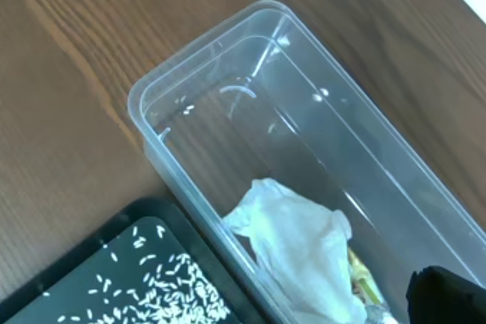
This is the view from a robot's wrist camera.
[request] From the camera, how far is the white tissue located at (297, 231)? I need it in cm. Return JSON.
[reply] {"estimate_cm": 35.8}
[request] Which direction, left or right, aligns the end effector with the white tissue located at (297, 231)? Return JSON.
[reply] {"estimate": "right"}
